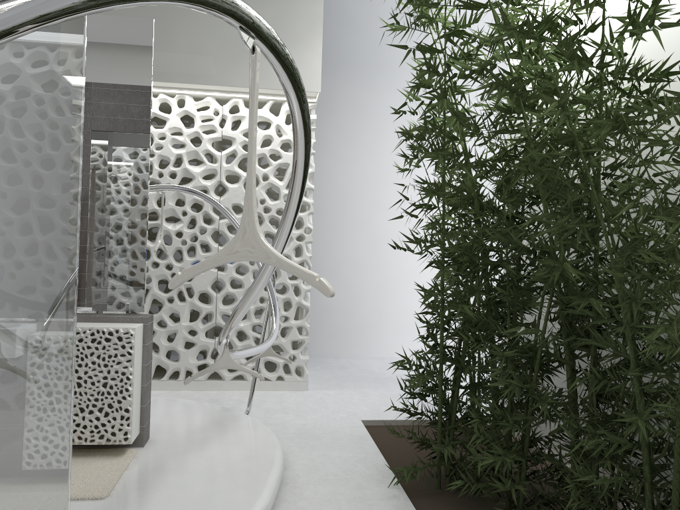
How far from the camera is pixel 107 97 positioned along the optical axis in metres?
3.94

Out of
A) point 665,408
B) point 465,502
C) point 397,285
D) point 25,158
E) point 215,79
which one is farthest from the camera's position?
point 397,285

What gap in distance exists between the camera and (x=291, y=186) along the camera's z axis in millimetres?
2100

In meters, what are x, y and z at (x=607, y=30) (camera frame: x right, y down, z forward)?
(1.75, -1.47, 3.86)

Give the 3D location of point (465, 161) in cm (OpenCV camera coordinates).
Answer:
(70, -52, 326)

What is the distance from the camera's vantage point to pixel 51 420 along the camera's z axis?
2.10 metres

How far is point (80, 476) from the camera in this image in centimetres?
325

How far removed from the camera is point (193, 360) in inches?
244

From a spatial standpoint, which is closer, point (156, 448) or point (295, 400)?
point (156, 448)

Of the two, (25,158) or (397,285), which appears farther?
(397,285)

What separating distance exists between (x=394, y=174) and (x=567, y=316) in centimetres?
600

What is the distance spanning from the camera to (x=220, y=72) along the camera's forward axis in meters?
5.86

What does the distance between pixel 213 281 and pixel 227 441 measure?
252cm

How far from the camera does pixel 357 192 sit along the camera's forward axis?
8728mm

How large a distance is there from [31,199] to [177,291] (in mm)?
4438

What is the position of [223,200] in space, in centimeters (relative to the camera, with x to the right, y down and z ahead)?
(-124, -58, 624)

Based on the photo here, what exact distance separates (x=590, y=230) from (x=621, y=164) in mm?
361

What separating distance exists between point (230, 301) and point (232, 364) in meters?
4.05

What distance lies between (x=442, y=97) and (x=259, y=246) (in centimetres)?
214

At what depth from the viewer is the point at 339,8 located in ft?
28.6

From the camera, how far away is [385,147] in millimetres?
8789

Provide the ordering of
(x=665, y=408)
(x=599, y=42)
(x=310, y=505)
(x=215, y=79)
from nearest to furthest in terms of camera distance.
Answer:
(x=665, y=408) → (x=310, y=505) → (x=599, y=42) → (x=215, y=79)

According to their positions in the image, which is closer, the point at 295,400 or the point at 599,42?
the point at 599,42
